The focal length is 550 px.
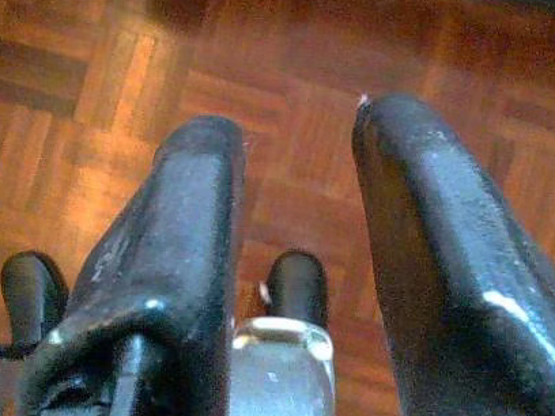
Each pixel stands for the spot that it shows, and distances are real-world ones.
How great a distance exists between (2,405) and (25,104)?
14.56 inches

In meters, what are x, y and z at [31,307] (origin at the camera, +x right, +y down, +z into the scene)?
(-0.295, 0.119, 0.659)

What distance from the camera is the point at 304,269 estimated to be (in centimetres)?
65.9

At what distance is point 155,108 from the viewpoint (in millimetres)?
687

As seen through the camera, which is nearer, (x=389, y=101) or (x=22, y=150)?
(x=389, y=101)

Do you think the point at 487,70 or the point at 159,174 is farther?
the point at 487,70

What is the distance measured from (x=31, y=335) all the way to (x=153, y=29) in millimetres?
401

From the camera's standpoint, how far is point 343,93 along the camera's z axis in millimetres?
679

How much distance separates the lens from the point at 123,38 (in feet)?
2.244

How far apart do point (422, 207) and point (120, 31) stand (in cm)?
69.5

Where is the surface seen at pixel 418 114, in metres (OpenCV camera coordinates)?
(0.021, -0.014, 0.081)

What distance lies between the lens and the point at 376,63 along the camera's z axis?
67.5 centimetres

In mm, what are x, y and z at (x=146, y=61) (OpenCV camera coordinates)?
(-170, -188, 685)

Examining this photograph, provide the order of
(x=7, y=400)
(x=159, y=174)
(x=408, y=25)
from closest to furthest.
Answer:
(x=159, y=174)
(x=7, y=400)
(x=408, y=25)

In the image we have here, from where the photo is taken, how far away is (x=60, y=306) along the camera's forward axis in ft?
2.221

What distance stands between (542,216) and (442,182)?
0.696 meters

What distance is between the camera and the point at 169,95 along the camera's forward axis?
2.249ft

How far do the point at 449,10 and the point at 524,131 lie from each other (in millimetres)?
181

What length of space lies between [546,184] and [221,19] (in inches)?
18.27

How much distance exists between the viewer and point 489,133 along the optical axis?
2.233 feet

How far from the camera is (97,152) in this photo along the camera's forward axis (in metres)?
0.691

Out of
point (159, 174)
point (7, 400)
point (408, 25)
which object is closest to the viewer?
point (159, 174)
